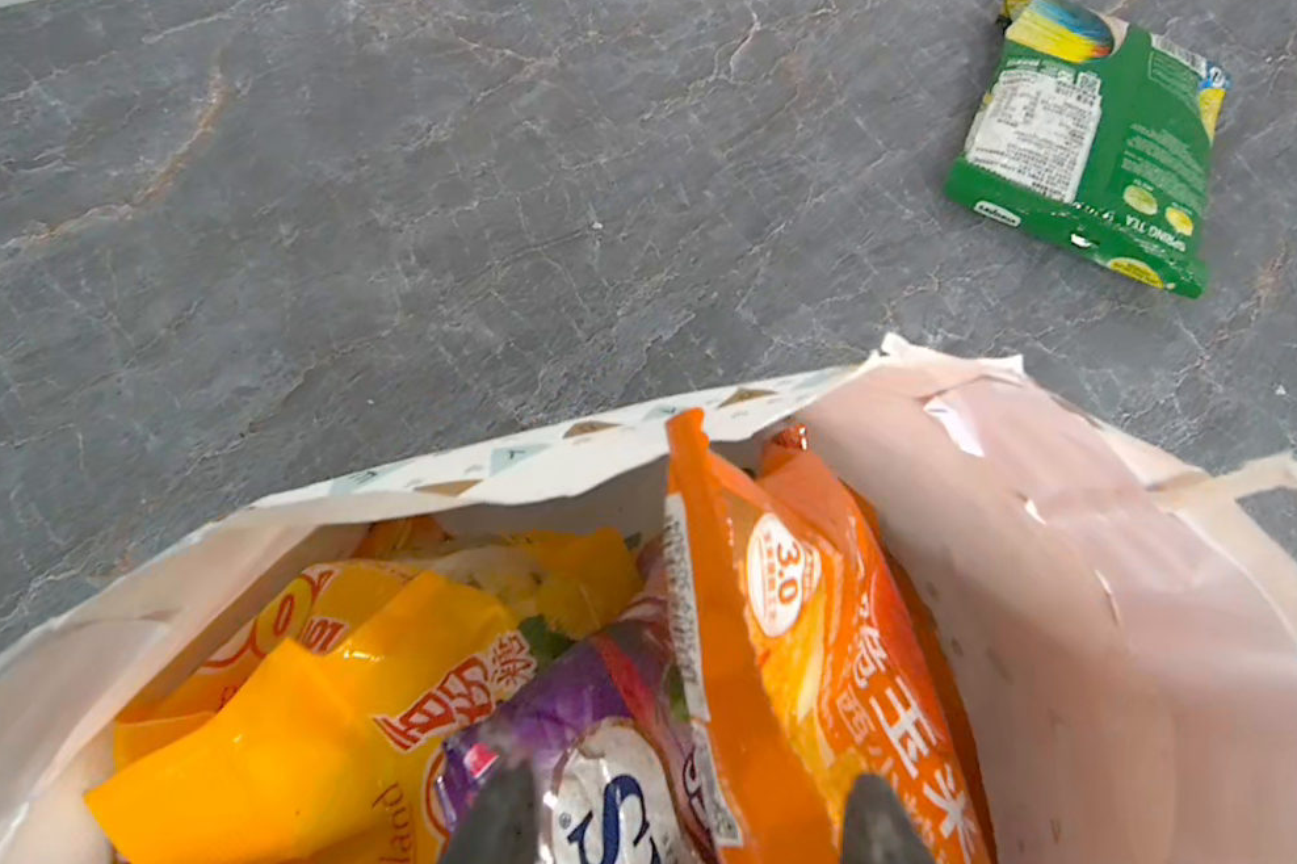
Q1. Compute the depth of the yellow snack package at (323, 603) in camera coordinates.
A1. 19.6 centimeters

